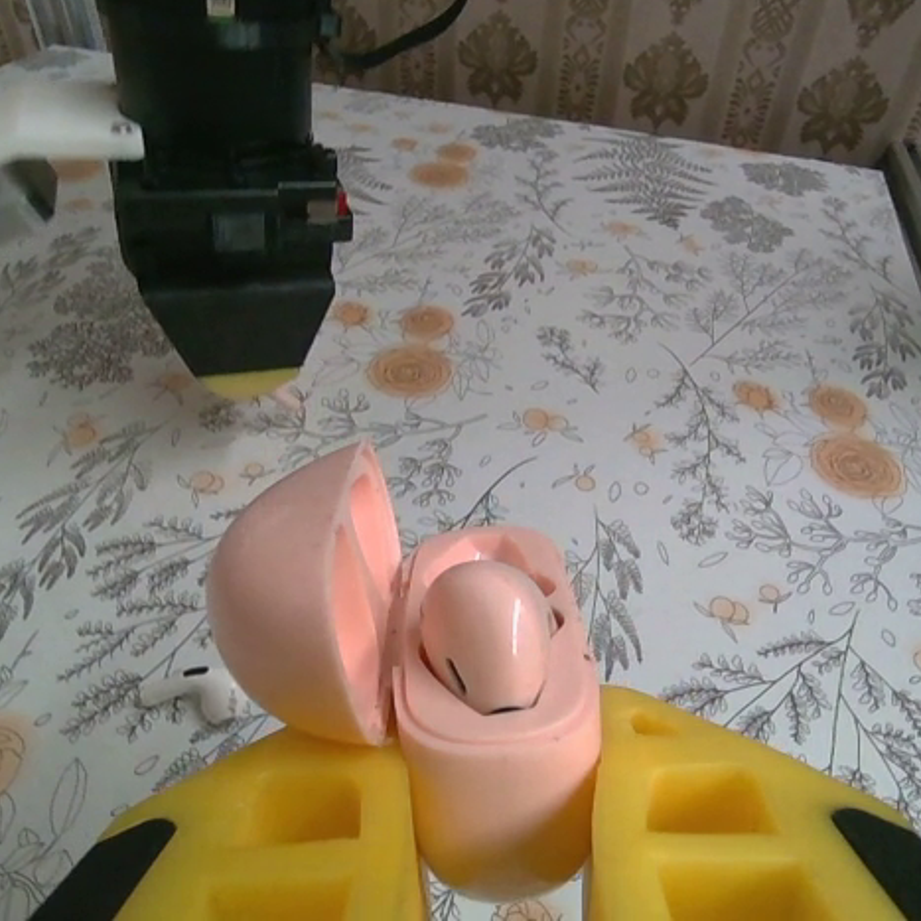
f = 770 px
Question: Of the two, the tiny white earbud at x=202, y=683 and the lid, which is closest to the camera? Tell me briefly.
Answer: It's the lid.

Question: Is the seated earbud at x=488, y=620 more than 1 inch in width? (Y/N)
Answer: N.

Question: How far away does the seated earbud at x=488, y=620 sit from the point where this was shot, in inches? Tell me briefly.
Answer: Roughly 2.8 inches from the viewpoint.

